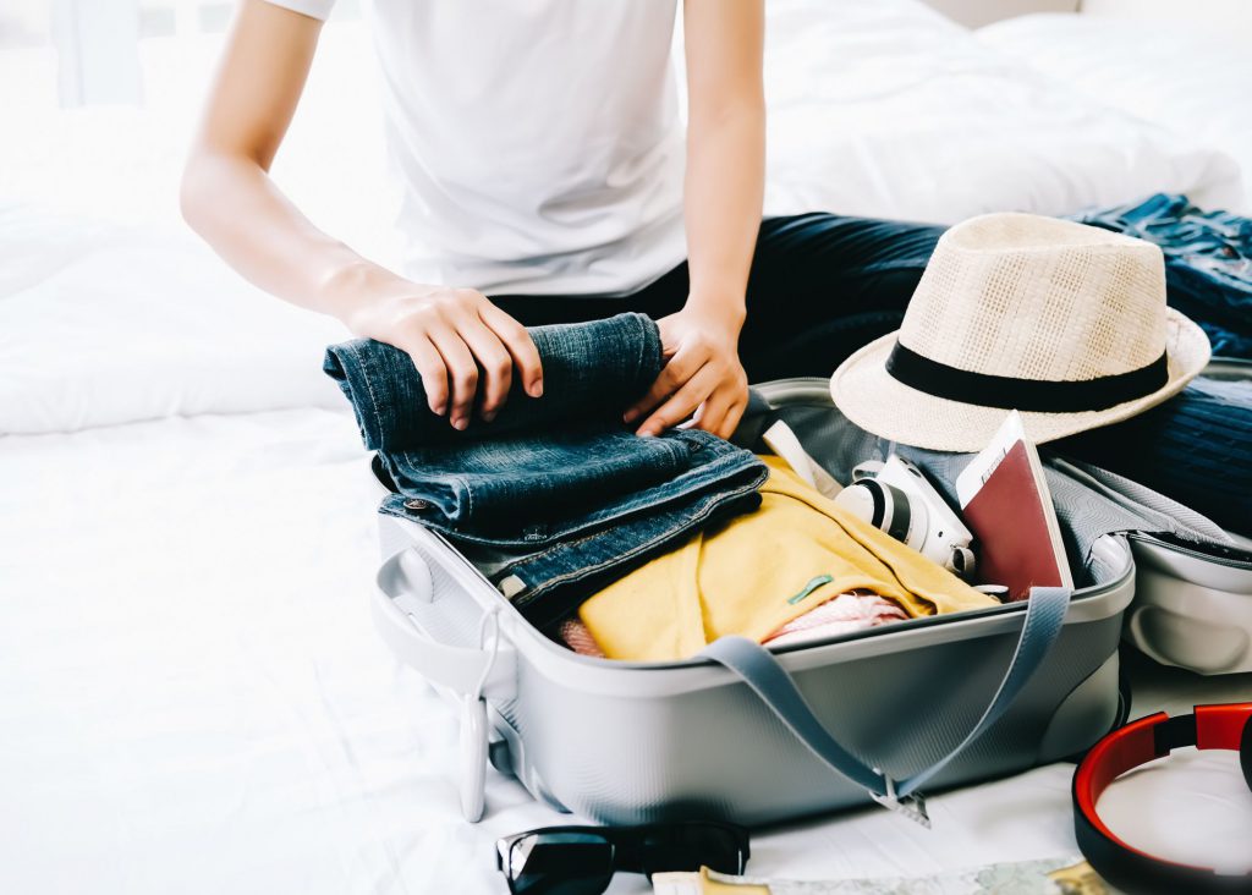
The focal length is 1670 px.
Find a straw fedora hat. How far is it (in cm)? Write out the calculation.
Pixel: (1022, 338)
Edges: (830, 386), (1164, 301)
Span in the image = √((1164 − 830)² + (386 − 301)²) = 345 px
Physical span ≈ 24.6 cm
Depth = focal length × physical span ÷ span in the image = 1670 × 24.6 ÷ 345 = 119.1 cm
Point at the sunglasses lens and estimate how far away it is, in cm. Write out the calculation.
Pixel: (692, 850)
Edges: (642, 851), (739, 849)
Span in the image = √((739 − 642)² + (851 − 849)²) = 97 px
Physical span ≈ 5.4 cm
Depth = focal length × physical span ÷ span in the image = 1670 × 5.4 ÷ 97 = 93.0 cm
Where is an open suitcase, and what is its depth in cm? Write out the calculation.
Pixel: (724, 718)
Edges: (393, 648), (1118, 686)
Span in the image = √((1118 − 393)² + (686 − 648)²) = 726 px
Physical span ≈ 42.5 cm
Depth = focal length × physical span ÷ span in the image = 1670 × 42.5 ÷ 726 = 97.8 cm
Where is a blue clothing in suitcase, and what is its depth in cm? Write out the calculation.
Pixel: (550, 465)
Edges: (362, 430), (757, 503)
Span in the image = √((757 − 362)² + (503 − 430)²) = 402 px
Physical span ≈ 26.2 cm
Depth = focal length × physical span ÷ span in the image = 1670 × 26.2 ÷ 402 = 108.8 cm
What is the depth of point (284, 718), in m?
1.105
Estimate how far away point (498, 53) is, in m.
1.351
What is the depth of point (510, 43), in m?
1.351
